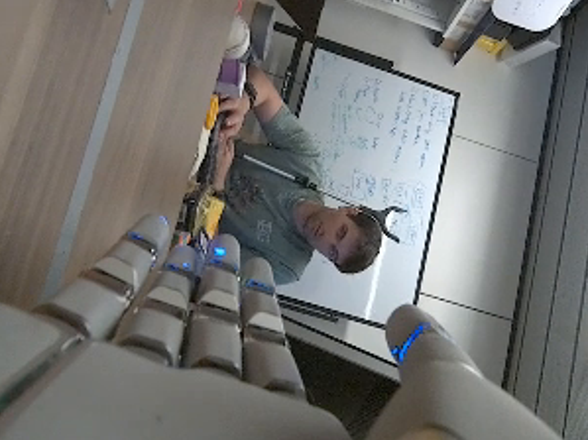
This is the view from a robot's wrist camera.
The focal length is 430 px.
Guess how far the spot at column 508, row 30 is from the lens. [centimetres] ~243.4 centimetres
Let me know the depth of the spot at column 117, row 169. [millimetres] ~302 millimetres
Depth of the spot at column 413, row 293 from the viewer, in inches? ~82.2 inches
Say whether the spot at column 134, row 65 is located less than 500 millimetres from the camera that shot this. Yes
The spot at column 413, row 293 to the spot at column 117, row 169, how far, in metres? ~1.956 metres
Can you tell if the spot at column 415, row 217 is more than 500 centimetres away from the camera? No
